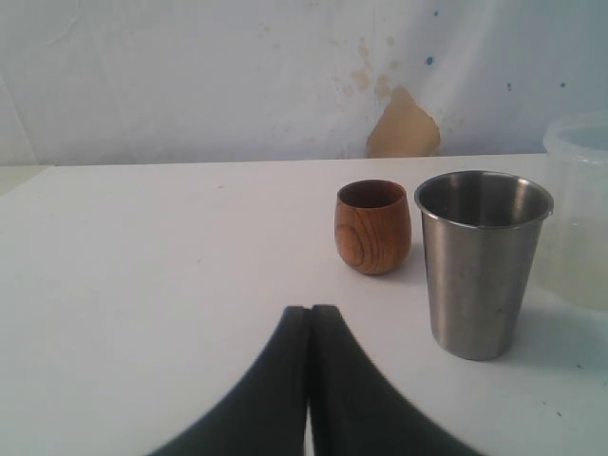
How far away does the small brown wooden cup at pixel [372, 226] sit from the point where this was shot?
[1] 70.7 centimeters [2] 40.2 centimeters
[2] 40.2 centimeters
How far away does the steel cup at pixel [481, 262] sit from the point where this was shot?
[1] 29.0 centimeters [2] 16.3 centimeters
[1] 29.0 centimeters
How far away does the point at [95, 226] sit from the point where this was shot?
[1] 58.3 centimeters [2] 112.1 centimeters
[1] 58.3 centimeters
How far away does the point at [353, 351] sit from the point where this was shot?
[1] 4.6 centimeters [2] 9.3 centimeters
[2] 9.3 centimeters
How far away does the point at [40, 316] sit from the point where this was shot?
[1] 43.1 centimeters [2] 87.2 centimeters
[1] 43.1 centimeters
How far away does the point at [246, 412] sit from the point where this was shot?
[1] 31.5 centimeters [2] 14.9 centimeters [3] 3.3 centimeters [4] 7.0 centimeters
[4] 7.0 centimeters
